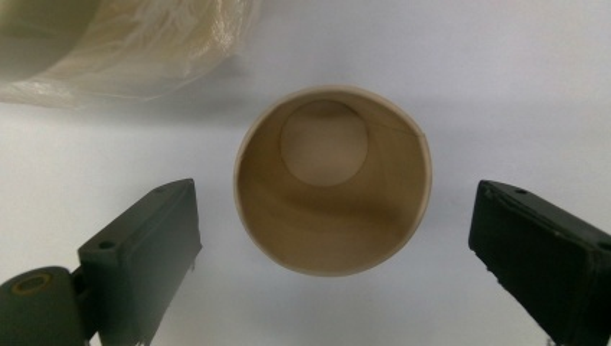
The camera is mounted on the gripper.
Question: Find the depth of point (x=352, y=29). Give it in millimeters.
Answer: 170 millimeters

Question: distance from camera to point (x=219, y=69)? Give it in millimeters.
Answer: 177 millimeters

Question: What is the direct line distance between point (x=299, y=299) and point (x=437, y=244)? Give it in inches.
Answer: 4.1 inches

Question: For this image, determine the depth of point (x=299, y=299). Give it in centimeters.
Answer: 22.3 centimeters

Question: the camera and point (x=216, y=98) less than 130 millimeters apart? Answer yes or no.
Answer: no

